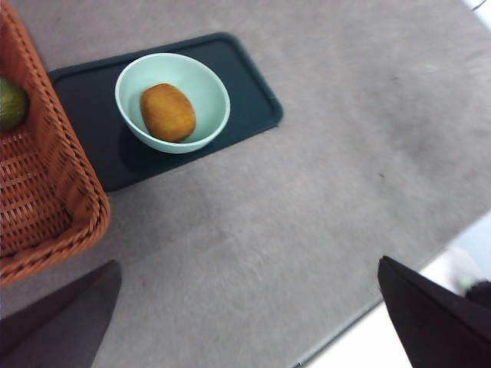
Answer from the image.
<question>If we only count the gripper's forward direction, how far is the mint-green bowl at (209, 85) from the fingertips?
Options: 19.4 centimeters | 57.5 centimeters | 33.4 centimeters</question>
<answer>33.4 centimeters</answer>
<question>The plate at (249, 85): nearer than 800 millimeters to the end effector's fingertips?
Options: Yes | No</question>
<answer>Yes</answer>
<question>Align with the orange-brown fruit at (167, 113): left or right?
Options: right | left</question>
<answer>left</answer>
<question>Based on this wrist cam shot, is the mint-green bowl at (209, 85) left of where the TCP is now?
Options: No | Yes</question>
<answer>Yes</answer>
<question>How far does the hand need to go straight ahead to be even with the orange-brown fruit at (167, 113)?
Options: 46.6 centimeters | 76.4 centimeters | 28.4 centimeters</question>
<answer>28.4 centimeters</answer>
